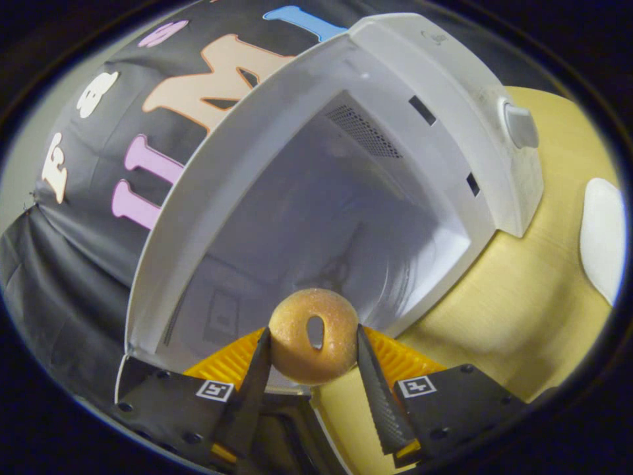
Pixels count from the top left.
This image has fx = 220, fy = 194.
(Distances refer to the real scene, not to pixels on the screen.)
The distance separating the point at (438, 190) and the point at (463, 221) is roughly 45 mm.
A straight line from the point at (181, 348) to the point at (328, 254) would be 242 mm long.
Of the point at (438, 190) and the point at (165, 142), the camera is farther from the point at (165, 142).
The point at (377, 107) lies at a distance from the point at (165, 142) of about 574 mm.
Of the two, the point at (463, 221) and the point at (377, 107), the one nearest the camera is the point at (377, 107).
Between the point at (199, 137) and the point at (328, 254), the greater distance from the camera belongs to the point at (199, 137).
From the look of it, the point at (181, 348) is 162 mm from the camera.
